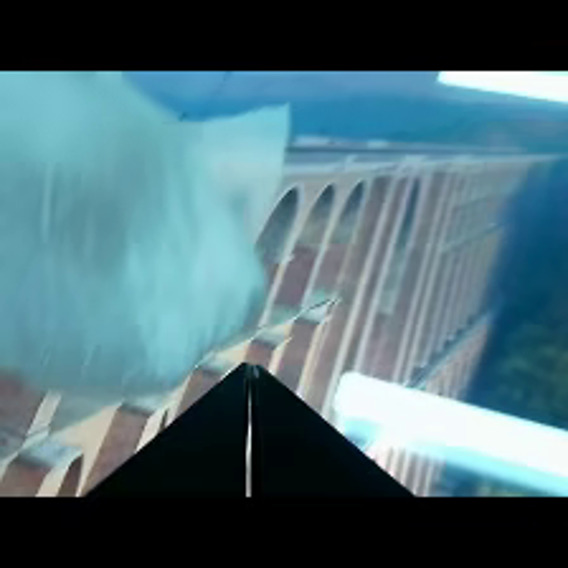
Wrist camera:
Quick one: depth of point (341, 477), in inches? 4 inches
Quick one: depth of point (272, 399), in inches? 6 inches
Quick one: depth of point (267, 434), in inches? 5 inches
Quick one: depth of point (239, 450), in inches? 5 inches
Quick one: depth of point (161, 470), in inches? 4 inches
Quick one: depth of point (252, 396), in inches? 6 inches
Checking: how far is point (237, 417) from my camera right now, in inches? 5 inches
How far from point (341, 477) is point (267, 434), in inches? 1 inch
